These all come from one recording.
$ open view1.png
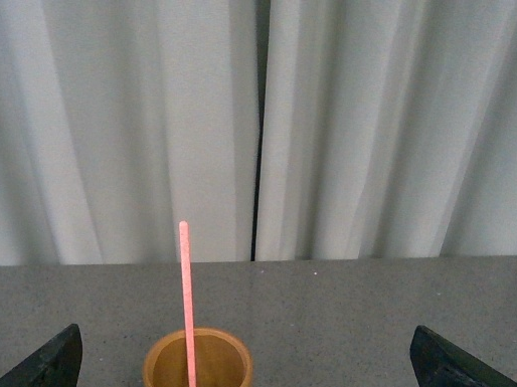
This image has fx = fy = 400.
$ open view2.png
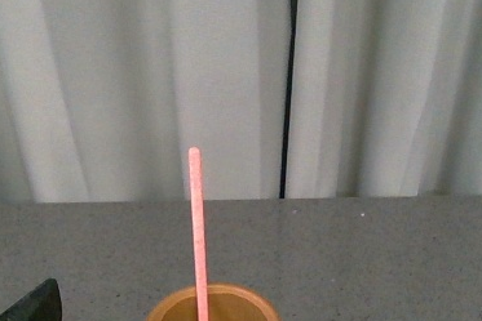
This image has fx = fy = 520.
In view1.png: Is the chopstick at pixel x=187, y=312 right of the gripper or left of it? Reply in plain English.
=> My answer: left.
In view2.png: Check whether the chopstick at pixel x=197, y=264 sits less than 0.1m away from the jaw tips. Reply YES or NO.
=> NO
